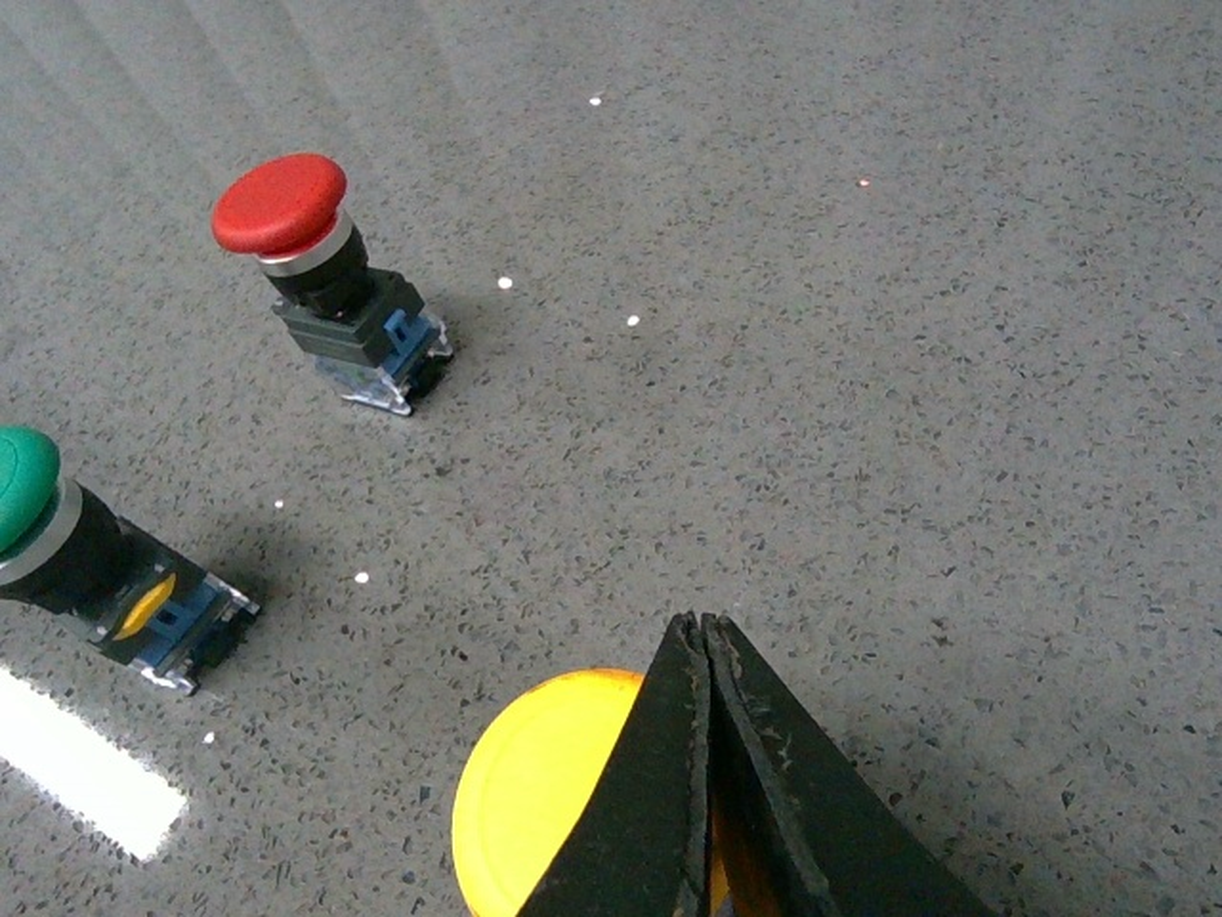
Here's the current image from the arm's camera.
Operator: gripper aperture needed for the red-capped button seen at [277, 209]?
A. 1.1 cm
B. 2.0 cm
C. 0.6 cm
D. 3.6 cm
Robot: D
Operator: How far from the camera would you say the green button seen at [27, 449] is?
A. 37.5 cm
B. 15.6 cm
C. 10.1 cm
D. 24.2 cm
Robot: B
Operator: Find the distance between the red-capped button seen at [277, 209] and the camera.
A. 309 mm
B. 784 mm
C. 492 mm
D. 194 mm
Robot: D
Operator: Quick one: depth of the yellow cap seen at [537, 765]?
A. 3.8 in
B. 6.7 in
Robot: A
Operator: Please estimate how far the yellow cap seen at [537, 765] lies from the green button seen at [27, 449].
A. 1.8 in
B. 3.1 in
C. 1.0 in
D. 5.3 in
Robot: D
